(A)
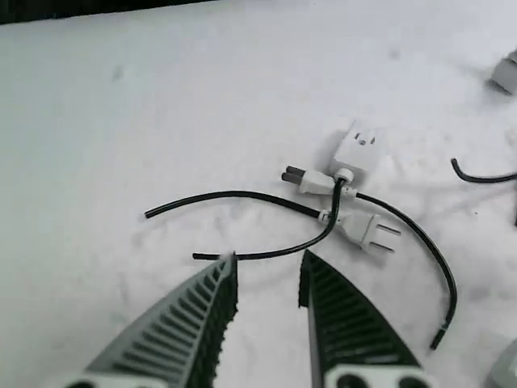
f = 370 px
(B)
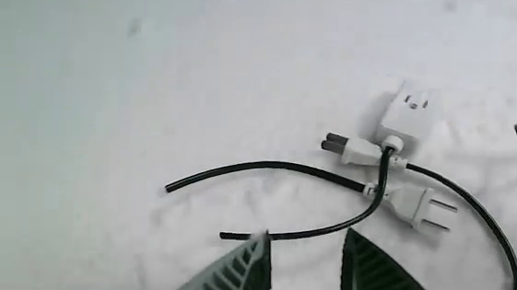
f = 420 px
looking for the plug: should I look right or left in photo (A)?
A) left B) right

B

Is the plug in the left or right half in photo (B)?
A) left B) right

B

